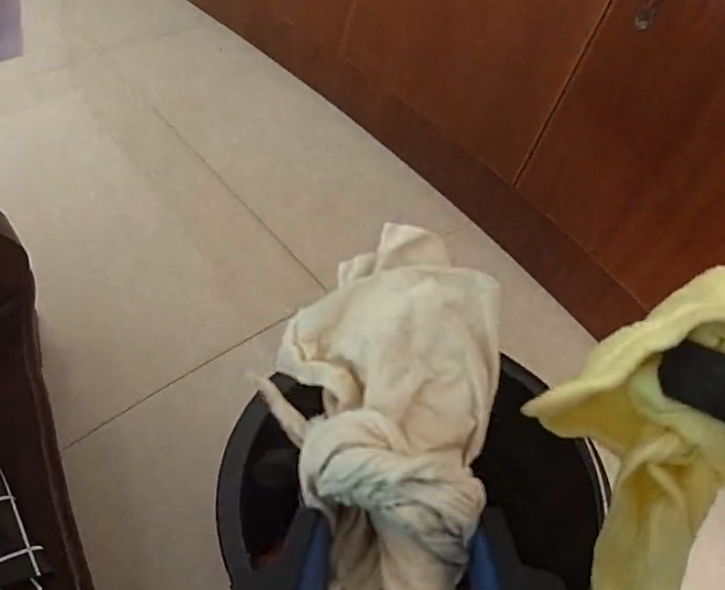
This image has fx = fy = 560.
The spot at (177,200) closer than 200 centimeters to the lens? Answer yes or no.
yes
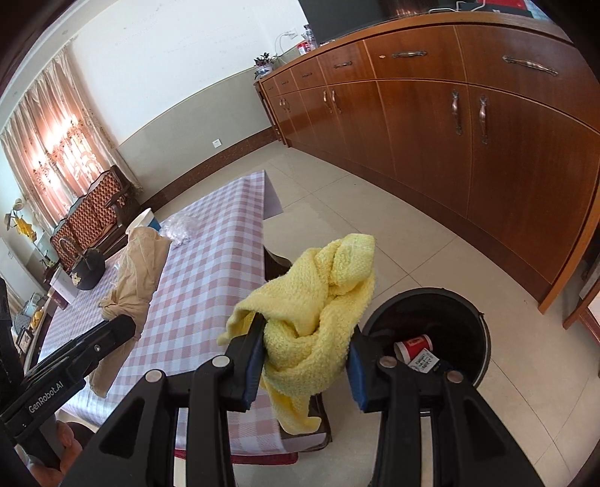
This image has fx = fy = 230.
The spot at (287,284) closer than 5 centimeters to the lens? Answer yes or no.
no
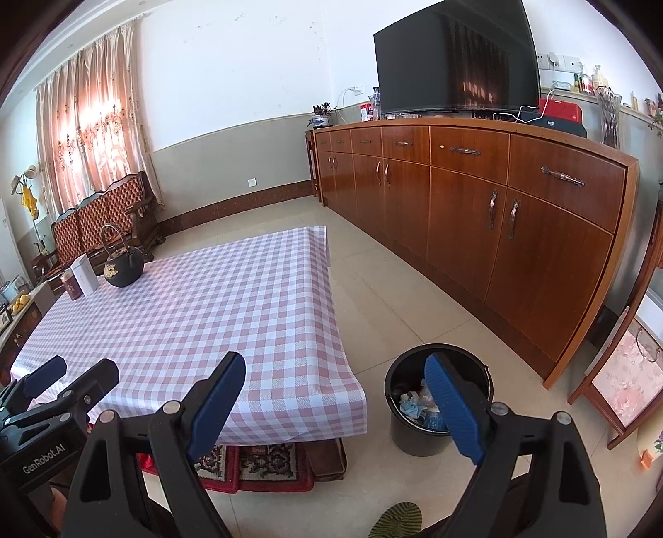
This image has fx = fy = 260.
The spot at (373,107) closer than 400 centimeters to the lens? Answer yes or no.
yes
